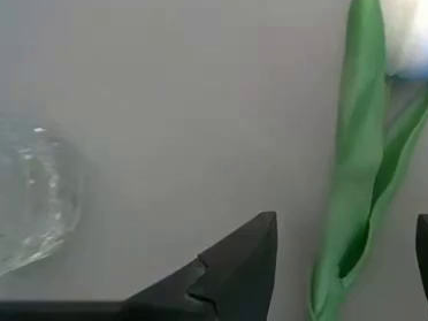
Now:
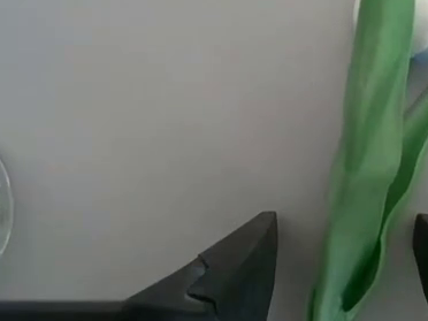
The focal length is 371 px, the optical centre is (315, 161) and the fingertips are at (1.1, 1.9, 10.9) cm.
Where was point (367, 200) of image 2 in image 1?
[356, 188]
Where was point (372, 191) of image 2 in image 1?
[359, 181]
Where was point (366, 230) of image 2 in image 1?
[356, 212]
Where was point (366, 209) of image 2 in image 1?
[356, 196]
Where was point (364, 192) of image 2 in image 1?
[352, 182]
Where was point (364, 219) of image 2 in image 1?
[358, 204]
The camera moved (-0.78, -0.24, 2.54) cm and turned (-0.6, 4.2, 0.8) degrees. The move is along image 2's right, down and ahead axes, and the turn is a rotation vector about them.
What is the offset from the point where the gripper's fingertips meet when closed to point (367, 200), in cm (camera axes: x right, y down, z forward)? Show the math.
In image 1: (356, 188)
Lens distortion: small
Corrected for the turn = (356, 188) rotated by (0.6, -4.2, -0.8) degrees = (329, 184)
Disparity in x = 329 - 367 = -38 px
Pixels from centre = 329 - 315 = 14 px
Depth = (focal length × move right - pixels from centre × move ahead) / disparity = (371 × (-0.78) - 14 × 2.54) / (-38) = (-289.38 - 35.56) / (-38) = -324.94 / (-38) = 8.6 cm
Right of the camera = (x - centre x) × depth / focal length = (367 - 315) × 8.6 / 371 = 1.2 cm
Down from the camera = (y - centre y) × depth / focal length = (200 - 161) × 8.6 / 371 = 0.9 cm
Offset = (right, down, depth) - fingertips = (1.2, 0.9, 8.6) - (1.1, 1.9, 10.9) = (0.1, -1.0, -2.3) cm
If I closed now, would that point be between the fingertips? maybe
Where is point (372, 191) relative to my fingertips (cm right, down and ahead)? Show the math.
In image 1: (359, 181)
Lens distortion: small
Corrected for the turn = (359, 181) rotated by (0.6, -4.2, -0.8) degrees = (332, 177)
Disparity in x = 332 - 372 = -40 px
Pixels from centre = 332 - 315 = 17 px
Depth = (focal length × move right - pixels from centre × move ahead) / disparity = (371 × (-0.78) - 17 × 2.54) / (-40) = (-289.38 - 43.18) / (-40) = -332.56 / (-40) = 8.3 cm
Right of the camera = (x - centre x) × depth / focal length = (372 - 315) × 8.3 / 371 = 1.3 cm
Down from the camera = (y - centre y) × depth / focal length = (191 - 161) × 8.3 / 371 = 0.7 cm
Offset = (right, down, depth) - fingertips = (1.3, 0.7, 8.3) - (1.1, 1.9, 10.9) = (0.2, -1.2, -2.6) cm
If I closed now, would that point be between the fingertips? no
